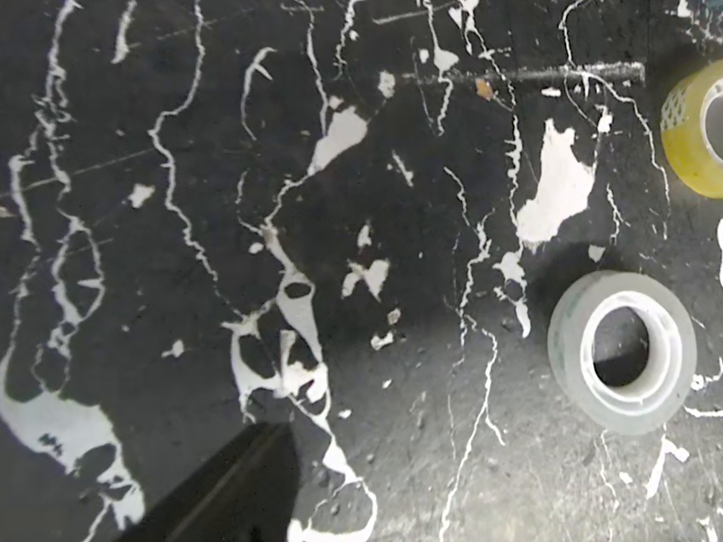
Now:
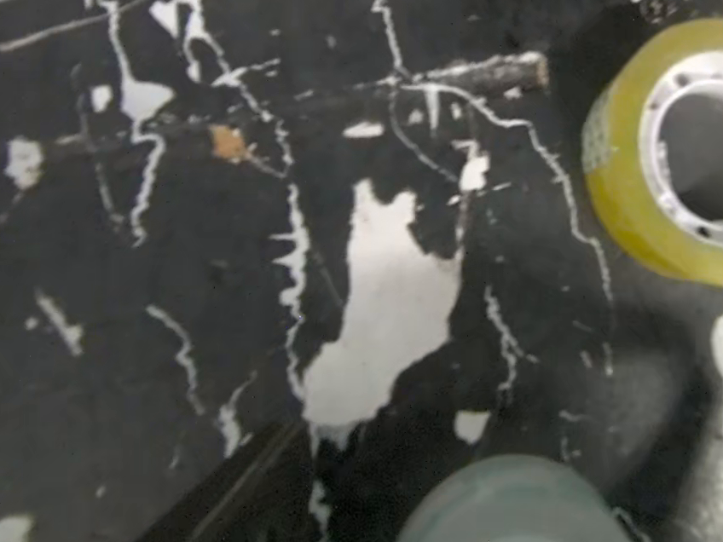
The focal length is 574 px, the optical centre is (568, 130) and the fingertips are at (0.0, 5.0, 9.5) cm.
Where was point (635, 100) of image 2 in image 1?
[699, 94]
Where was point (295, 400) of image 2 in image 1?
[513, 225]
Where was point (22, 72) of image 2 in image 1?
[386, 36]
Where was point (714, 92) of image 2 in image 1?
out of view
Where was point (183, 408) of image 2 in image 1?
[460, 221]
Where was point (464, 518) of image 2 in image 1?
[597, 287]
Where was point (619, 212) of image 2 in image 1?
[685, 151]
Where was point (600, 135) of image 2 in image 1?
[678, 110]
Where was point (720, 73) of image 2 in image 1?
out of view
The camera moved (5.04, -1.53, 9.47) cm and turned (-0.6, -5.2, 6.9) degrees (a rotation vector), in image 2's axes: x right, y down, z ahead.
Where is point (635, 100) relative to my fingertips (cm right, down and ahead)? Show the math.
In image 1: (699, 94)
Lens distortion: small
Without the rotation = (699, 94) rotated by (0.6, 5.2, -6.9) degrees = (749, 68)
Disparity in x = 749 - 635 = 114 px
Pixels from centre = 749 - 568 = 181 px
Depth = (focal length · move right - pixels from centre · move ahead) / disparity = (574 · 5.04 - 181 · 9.47) / 114 = (2892.96 - 1714.07) / 114 = 1178.89 / 114 = 10.3 cm
Right of the camera = (x - centre x) · depth / focal length = (635 - 568) · 10.3 / 574 = 1.2 cm
Down from the camera = (y - centre y) · depth / focal length = (100 - 130) · 10.3 / 574 = -0.5 cm
From the fingertips = (right, down, depth) - fingertips = (1.2, -0.5, 10.3) - (0.0, 5.0, 9.5) = (1.2, -5.5, 0.8) cm
Between the fingers? no
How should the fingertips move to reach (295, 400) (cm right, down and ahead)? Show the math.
In image 1: (513, 225)
Lens distortion: small
Without the rotation = (513, 225) rotated by (0.6, 5.2, -6.9) degrees = (577, 221)
Disparity in x = 577 - 295 = 282 px
Pixels from centre = 577 - 568 = 9 px
Depth = (focal length · move right - pixels from centre · move ahead) / disparity = (574 · 5.04 - 9 · 9.47) / 282 = (2892.96 - 85.23) / 282 = 2807.73 / 282 = 10.0 cm
Right of the camera ≈ -4.7 cm
Down from the camera ≈ 4.4 cm
From the fingertips = (right, down, depth) - fingertips = (-4.7, 4.4, 10.0) - (0.0, 5.0, 9.5) = (-4.7, -0.6, 0.5) cm
Between the fingers? maybe
